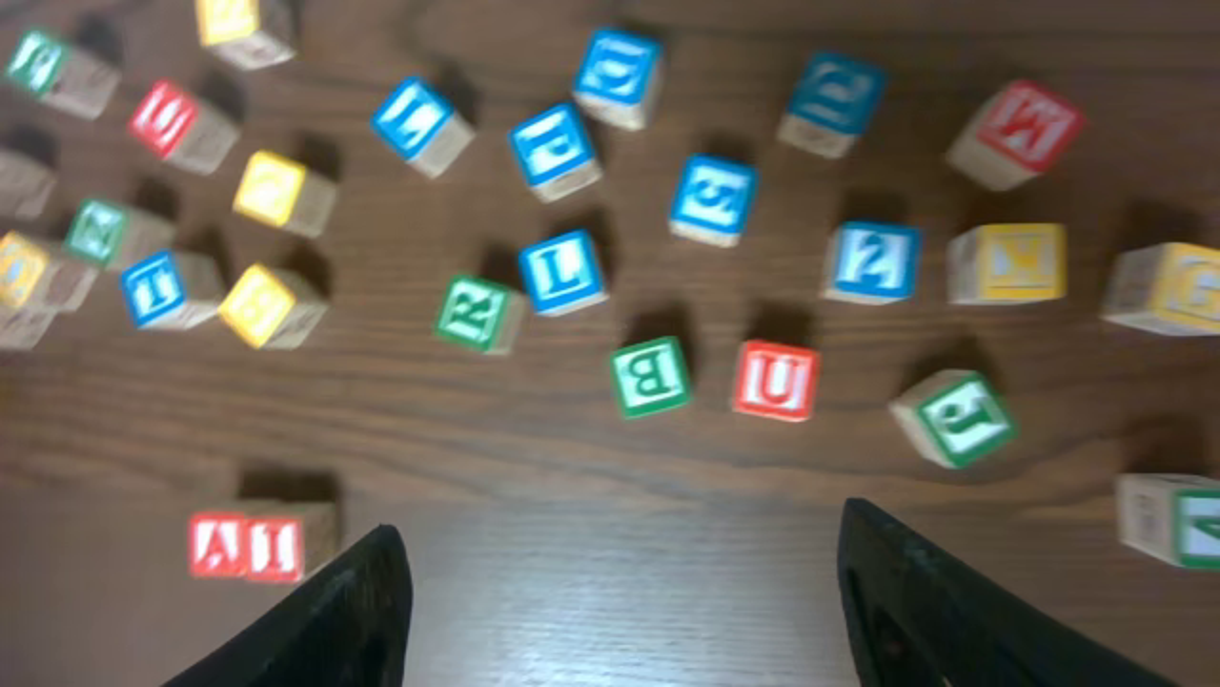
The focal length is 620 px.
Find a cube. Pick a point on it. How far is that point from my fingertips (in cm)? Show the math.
Where the fingertips would meet: at (602, 568), depth: about 9.5 cm
Cube: at (1015, 140), depth: about 25.0 cm
Ahead = object depth - fingertip depth = 25.0 - 9.5 = 15.5 cm
Right of the fingertips: about 16.8 cm
Down from the fingertips: about -11.7 cm
Total distance = sqrt(ahead^2 + right^2 + down^2) = sqrt(15.5^2 + 16.8^2 + (-11.7)^2) = 25.7 cm
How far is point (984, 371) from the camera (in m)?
0.278
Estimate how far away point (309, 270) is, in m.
0.328
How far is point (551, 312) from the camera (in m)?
0.286
